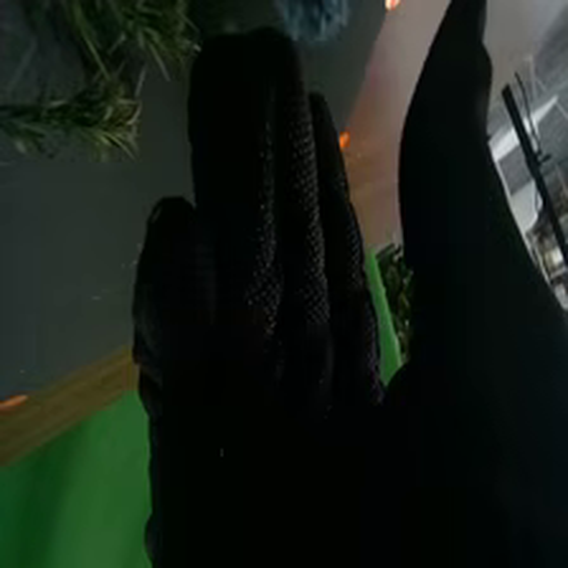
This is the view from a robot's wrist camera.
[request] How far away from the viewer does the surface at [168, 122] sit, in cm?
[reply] 15.6 centimetres
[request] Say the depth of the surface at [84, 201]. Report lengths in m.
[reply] 0.162 metres
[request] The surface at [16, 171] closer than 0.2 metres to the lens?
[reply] yep
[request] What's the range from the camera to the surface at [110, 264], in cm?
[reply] 20.6 centimetres
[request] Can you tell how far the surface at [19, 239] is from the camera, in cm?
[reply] 15.7 centimetres
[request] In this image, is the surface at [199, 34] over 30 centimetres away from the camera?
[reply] nope
